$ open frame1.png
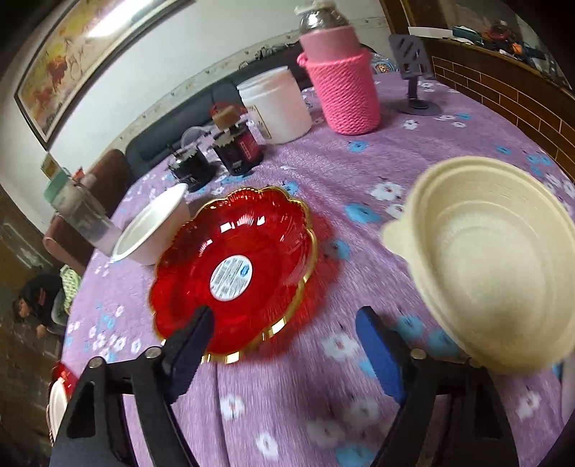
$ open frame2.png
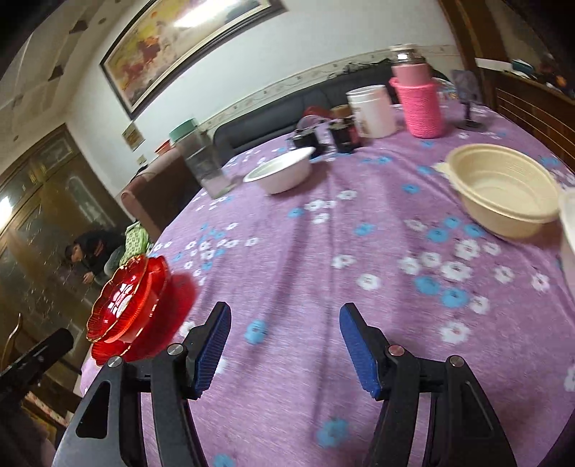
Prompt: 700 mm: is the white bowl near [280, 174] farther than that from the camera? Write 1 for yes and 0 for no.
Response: 0

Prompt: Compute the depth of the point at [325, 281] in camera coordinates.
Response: 206 mm.

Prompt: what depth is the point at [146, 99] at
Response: 1526 mm.

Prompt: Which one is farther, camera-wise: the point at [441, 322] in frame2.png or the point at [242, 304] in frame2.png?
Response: The point at [242, 304] in frame2.png.

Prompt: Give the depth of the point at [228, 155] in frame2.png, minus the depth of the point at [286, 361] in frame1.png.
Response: 1464 mm.

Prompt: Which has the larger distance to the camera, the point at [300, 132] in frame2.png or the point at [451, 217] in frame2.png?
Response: The point at [300, 132] in frame2.png.

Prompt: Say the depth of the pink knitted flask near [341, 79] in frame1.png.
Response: 189 mm.

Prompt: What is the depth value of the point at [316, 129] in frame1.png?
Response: 296 mm.

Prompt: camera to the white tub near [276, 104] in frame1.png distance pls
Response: 255 mm.

